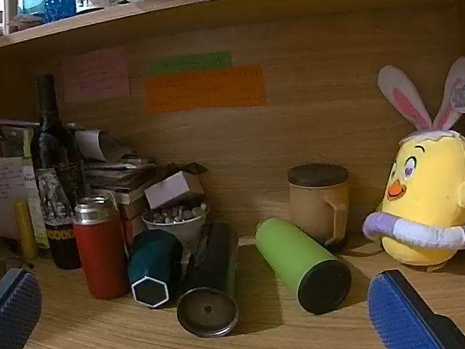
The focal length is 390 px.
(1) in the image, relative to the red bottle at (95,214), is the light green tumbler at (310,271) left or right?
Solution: Right
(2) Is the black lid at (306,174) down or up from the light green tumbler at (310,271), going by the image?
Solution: Up
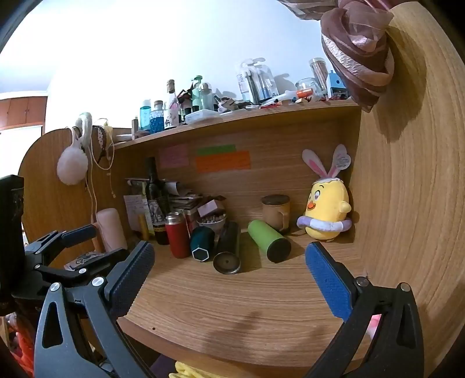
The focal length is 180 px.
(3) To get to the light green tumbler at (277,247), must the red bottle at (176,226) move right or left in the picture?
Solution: Right
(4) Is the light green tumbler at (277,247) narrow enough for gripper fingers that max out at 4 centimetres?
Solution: No
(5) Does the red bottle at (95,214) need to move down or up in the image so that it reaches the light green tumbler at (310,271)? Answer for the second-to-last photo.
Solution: Down
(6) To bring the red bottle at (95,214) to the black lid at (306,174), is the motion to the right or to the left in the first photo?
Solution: Right
